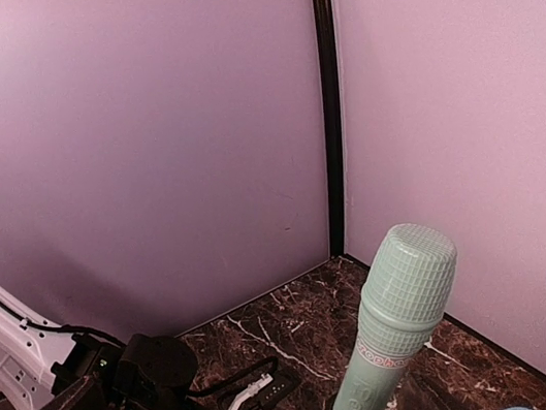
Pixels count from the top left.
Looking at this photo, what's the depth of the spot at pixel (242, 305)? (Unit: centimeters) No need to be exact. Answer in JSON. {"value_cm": 86}
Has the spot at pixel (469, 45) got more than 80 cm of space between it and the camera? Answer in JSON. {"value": false}
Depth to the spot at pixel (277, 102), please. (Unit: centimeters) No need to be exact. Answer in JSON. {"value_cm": 74}
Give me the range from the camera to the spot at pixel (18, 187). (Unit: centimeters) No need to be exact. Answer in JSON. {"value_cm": 49}
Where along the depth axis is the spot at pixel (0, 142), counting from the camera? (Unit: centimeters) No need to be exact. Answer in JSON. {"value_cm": 45}
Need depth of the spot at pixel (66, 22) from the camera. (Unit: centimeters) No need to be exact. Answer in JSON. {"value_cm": 45}
